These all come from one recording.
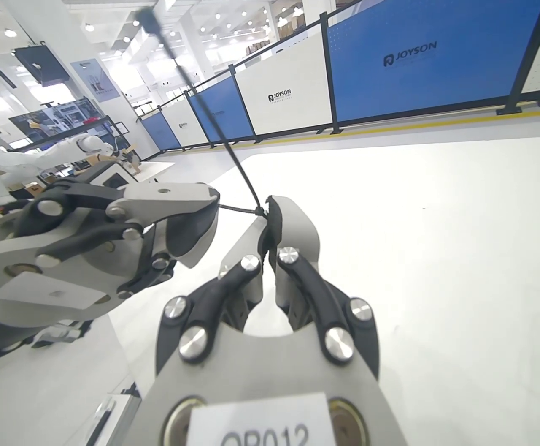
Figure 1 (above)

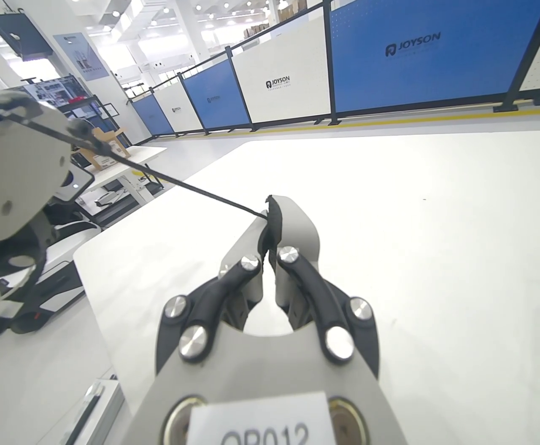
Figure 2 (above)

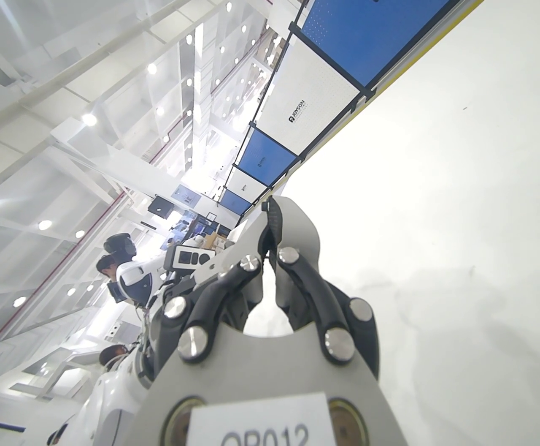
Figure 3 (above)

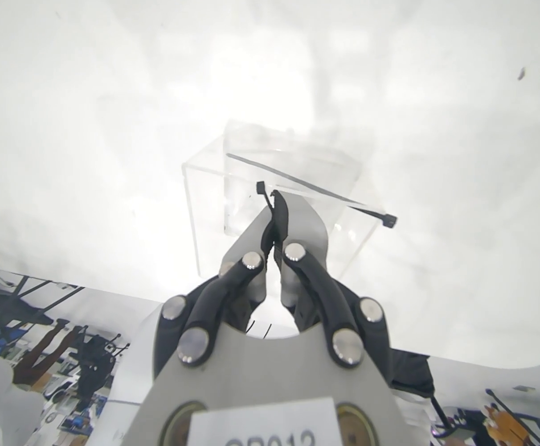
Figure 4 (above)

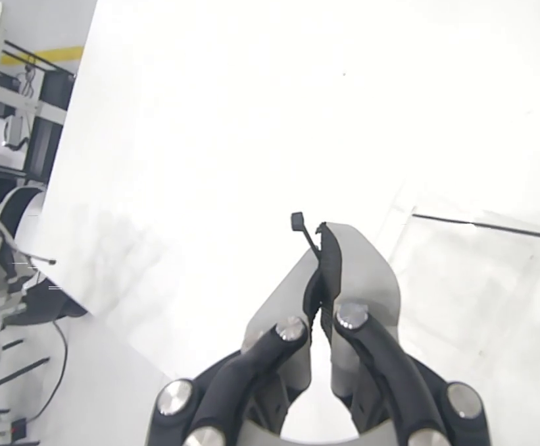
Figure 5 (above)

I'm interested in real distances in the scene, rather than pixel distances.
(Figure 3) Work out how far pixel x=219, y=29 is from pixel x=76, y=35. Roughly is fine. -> My estimate is 4.2 meters.
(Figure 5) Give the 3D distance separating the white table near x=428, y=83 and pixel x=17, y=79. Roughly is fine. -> That's roughly 3.1 meters.
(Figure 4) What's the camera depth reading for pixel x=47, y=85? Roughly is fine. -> 0.1 meters or so.
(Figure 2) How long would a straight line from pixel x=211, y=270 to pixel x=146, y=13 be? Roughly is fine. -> 6.3 meters or so.
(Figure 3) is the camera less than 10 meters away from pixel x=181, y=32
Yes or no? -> Yes
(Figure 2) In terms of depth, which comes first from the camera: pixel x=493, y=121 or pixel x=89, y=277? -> It's pixel x=89, y=277.
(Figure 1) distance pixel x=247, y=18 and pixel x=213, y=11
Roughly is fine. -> Best guess: 0.8 meters.
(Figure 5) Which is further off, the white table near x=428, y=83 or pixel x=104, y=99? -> Pixel x=104, y=99.
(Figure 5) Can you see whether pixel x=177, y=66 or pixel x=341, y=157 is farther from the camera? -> Pixel x=177, y=66 is the farther one.
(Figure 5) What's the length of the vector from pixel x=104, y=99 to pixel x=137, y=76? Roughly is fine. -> Approximately 0.1 meters.
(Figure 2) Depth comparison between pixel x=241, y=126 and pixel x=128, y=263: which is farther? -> It's pixel x=241, y=126.
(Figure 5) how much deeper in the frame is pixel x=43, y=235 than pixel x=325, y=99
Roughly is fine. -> 0.3 meters more distance.
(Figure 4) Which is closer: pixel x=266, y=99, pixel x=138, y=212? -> pixel x=266, y=99
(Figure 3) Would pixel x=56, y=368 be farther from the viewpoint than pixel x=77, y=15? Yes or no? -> Yes
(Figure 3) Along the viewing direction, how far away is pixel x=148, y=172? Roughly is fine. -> It's roughly 4.9 meters from the lens.
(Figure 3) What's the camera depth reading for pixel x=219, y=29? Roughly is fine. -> Depth: 6.4 meters.
